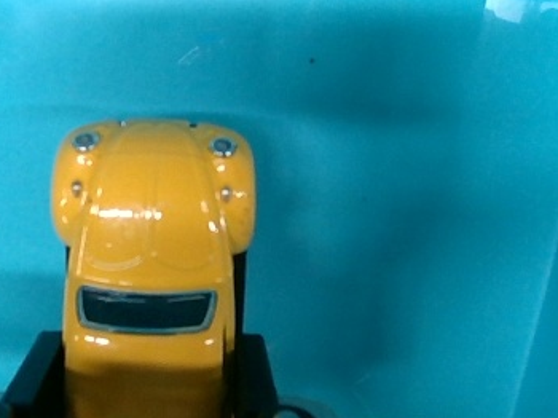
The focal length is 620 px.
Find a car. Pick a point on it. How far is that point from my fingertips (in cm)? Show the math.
Where the fingertips would meet: at (149, 390), depth ≈ 16.4 cm
Car: at (149, 311), depth ≈ 13.1 cm
Forward = object depth − fingertip depth = 13.1 − 16.4 = -3.3 cm
Right of the fingertips ≈ 0.2 cm
Down from the fingertips ≈ -2.9 cm
Distance = √(forward² + right² + down²) = √((-3.3)² + 0.2² + (-2.9)²) = 4.4 cm
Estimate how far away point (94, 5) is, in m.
0.19
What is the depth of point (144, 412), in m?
0.13
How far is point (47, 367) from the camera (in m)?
0.14
